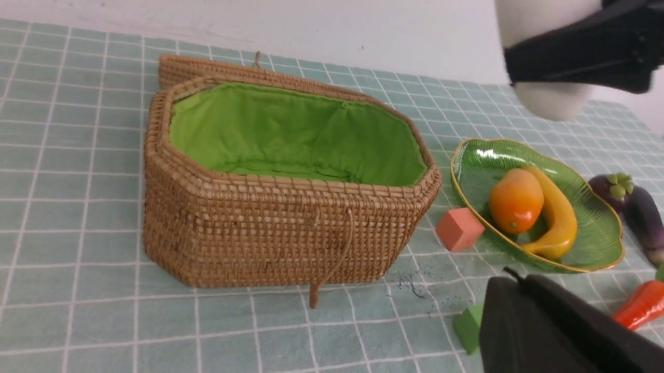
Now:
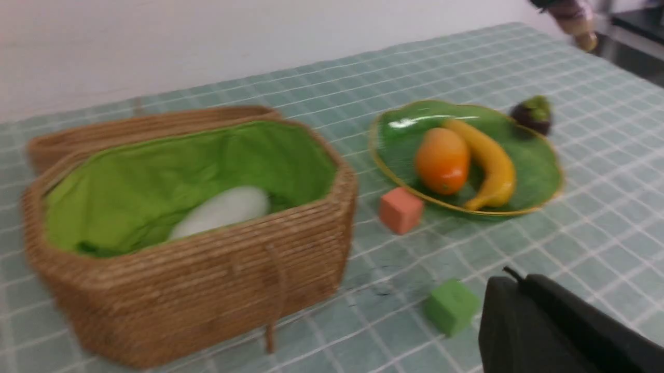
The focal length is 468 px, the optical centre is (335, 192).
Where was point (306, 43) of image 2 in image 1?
[416, 54]
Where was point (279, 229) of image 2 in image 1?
[364, 199]
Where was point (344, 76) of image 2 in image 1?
[440, 95]
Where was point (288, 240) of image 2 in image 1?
[364, 214]
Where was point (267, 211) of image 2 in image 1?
hidden
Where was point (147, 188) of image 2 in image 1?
[250, 130]
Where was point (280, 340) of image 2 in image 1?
[320, 301]
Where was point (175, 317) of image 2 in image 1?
[247, 243]
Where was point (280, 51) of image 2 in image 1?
[390, 53]
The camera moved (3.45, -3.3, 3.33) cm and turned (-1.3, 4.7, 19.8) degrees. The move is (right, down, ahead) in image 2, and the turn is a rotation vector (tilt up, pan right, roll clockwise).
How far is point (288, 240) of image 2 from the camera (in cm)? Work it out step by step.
Same point in image 1: (364, 214)
Lens distortion: small
Corrected for the turn = (364, 214) rotated by (1.3, -4.7, -19.8) degrees = (330, 199)
Disparity in x = 330 - 288 = 42 px
Pixels from centre = 330 - 335 = -5 px
Depth = (focal length * move right - pixels from centre * move ahead) / disparity = (468 * 3.45 - (-5) * 3.33) / 42 = (1614.6 - (-16.65)) / 42 = 1631.25 / 42 = 38.8 cm
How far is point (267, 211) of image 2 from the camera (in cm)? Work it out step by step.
Same point in image 1: hidden, so can't triangulate
Estimated depth ~ 51.0 cm
